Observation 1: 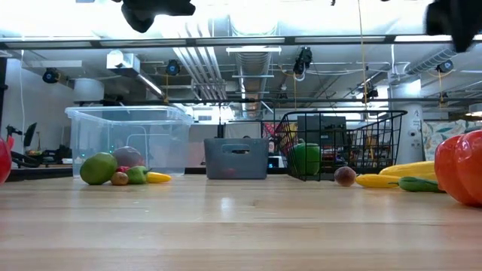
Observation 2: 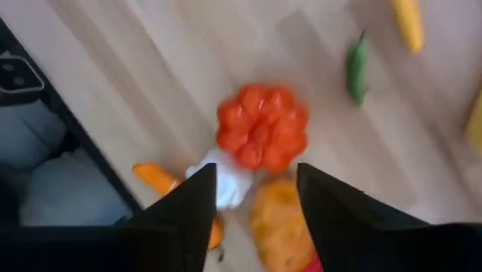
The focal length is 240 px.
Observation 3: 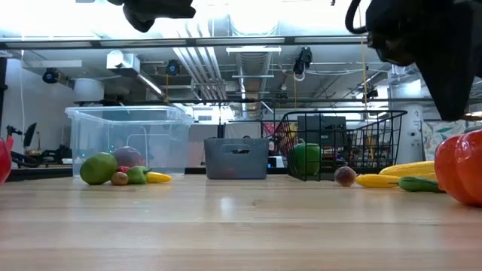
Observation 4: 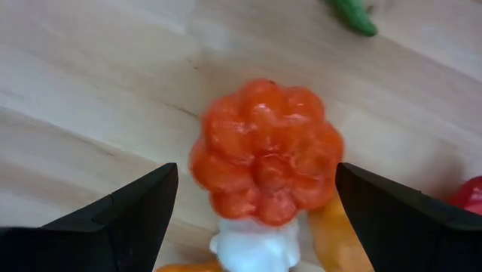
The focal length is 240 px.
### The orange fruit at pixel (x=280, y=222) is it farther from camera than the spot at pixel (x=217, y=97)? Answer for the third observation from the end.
no

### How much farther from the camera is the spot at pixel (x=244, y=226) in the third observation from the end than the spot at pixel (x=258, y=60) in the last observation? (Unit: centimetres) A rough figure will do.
13 cm

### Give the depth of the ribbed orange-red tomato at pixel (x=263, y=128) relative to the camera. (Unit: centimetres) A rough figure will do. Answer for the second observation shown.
around 19 cm

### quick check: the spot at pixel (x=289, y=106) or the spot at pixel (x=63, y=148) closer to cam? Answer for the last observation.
the spot at pixel (x=289, y=106)

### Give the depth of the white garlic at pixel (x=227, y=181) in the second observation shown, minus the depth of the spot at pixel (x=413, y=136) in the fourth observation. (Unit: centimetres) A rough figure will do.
6 cm

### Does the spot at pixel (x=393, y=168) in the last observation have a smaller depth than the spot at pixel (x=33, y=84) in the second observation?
yes

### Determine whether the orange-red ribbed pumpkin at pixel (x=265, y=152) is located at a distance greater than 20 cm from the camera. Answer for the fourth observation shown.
no

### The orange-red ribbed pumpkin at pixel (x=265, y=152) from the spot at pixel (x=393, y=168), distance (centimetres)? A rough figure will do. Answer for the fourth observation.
around 11 cm

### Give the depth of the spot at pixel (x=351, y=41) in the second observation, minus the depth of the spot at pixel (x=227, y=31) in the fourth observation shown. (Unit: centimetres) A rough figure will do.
7 cm

